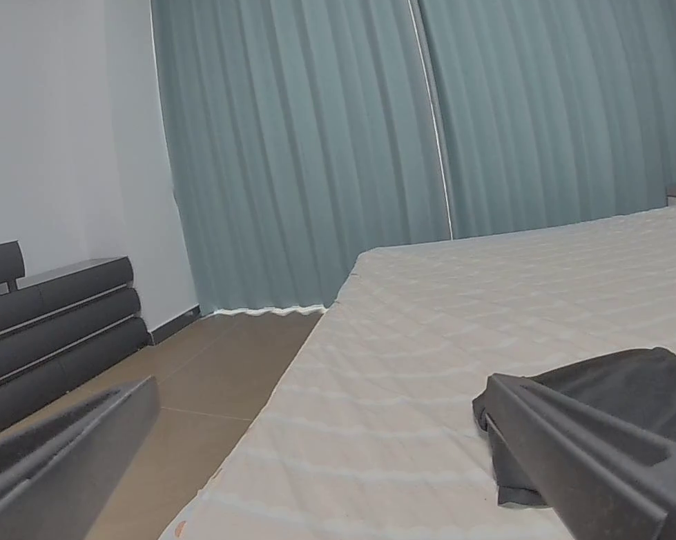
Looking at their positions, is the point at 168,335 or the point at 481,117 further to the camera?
the point at 168,335

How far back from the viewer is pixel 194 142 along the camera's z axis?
2.086 m

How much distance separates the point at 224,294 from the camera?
2.331 meters

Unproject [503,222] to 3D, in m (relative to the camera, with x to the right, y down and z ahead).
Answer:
(0.879, -0.232, 1.797)

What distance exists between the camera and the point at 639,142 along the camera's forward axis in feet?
4.939

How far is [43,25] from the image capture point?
1466mm

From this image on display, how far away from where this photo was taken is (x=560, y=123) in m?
1.584

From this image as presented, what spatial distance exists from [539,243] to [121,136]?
7.158 feet

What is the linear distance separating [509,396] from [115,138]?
222.9cm

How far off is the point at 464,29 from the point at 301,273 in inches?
65.61

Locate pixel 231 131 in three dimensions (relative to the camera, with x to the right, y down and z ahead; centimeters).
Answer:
(-65.1, -83.6, 201.7)

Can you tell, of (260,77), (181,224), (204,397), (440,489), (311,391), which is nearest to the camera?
(440,489)

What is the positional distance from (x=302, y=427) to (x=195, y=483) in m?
0.688

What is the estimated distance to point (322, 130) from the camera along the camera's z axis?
1.900 meters

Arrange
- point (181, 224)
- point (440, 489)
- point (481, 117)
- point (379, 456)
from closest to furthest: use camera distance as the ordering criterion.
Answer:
point (440, 489) < point (379, 456) < point (481, 117) < point (181, 224)

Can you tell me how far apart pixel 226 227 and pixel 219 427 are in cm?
133.7

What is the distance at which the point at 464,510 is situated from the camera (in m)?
0.322

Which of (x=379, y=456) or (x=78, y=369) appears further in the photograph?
(x=78, y=369)

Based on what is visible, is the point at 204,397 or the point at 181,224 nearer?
the point at 204,397

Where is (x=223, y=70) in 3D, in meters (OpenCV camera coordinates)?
(-0.709, -1.220, 1.918)

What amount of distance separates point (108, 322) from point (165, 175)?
3.277 ft

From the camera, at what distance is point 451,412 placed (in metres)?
0.479

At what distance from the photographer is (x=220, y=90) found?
1960mm
